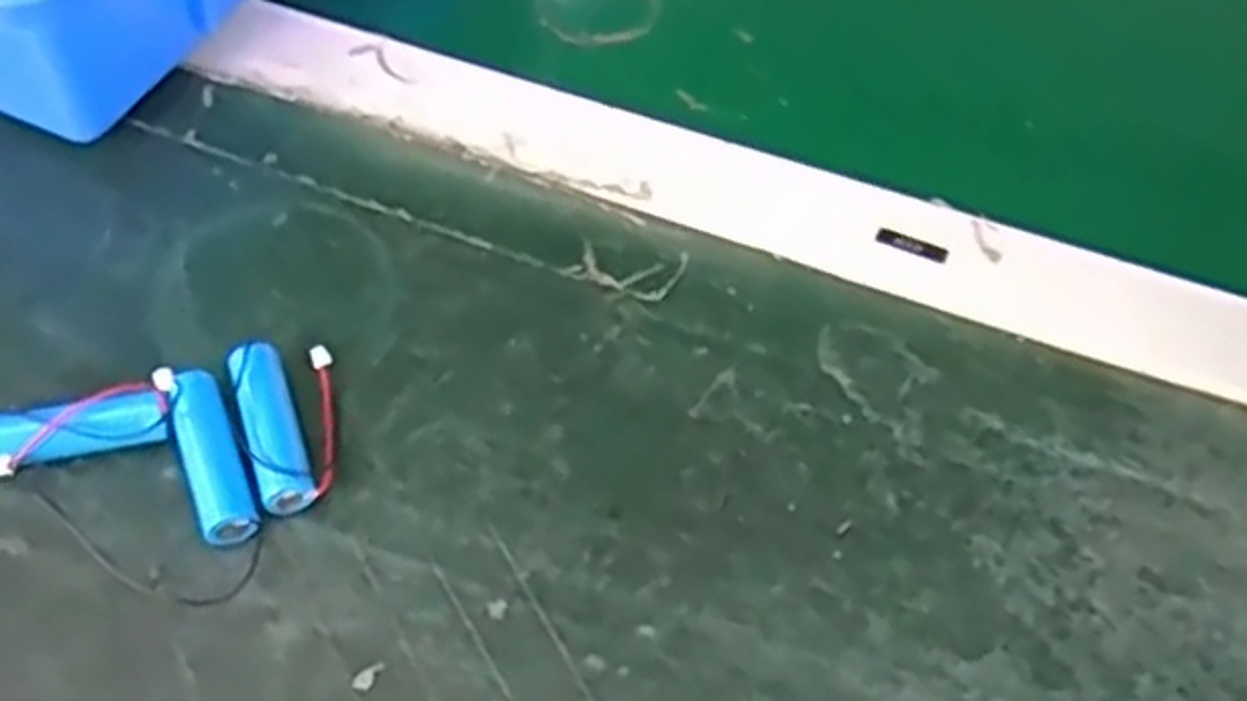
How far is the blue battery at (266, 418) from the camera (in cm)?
33.7
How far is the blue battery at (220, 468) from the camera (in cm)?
32.9
